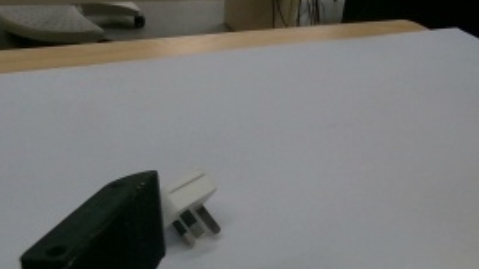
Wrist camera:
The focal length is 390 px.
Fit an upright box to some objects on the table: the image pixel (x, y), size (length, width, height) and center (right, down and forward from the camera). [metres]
- white plug adapter: [183, 201], [0.032, 0.024, 0.036], [-0.027, 0.048, 0.227] m

